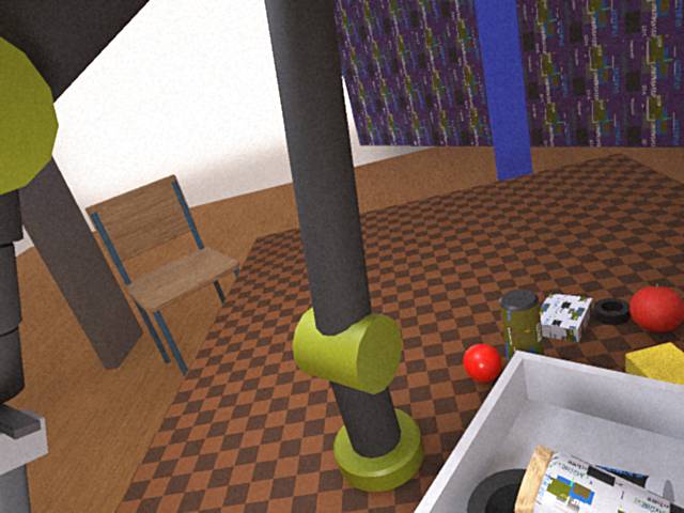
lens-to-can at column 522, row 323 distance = 0.666 m.
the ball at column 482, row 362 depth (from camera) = 0.709 m.
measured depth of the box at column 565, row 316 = 0.785 m.
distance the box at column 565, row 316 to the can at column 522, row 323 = 0.166 m.
